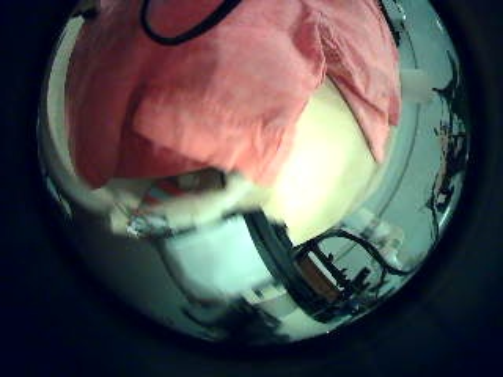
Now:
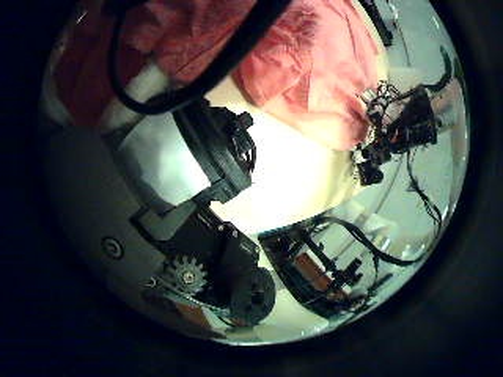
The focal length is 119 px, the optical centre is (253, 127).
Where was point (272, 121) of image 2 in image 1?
[315, 132]
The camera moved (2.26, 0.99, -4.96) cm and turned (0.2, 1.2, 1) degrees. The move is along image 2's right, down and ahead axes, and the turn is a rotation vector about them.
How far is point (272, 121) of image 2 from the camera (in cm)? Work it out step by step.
Match in image 1: (315, 132)
Lens distortion: small
Corrected for the turn = (315, 132) rotated by (-0.2, -1.2, -1) degrees = (312, 131)
Parallax in x = 312 - 272 = 40 px
Pixels from centre = 312 - 253 = 59 px
Depth = (focal length * move right - pixels from centre * move ahead) / parallax = (119 * 2.26 - 59 * (-4.96)) / 40 = (268.94 - (-292.64)) / 40 = 561.58 / 40 = 14.0 cm
